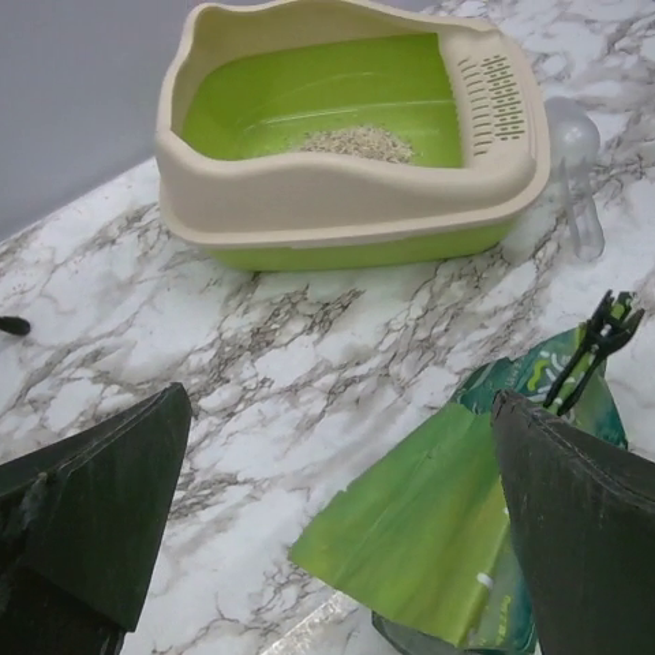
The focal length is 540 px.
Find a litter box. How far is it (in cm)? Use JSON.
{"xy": [262, 75], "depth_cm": 60.9}
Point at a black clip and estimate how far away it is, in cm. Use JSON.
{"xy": [613, 324], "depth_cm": 29.2}
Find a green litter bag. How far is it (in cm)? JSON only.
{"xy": [414, 542], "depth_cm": 24.2}
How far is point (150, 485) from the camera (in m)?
0.12
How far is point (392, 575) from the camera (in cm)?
23.6
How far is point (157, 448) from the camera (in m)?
0.13
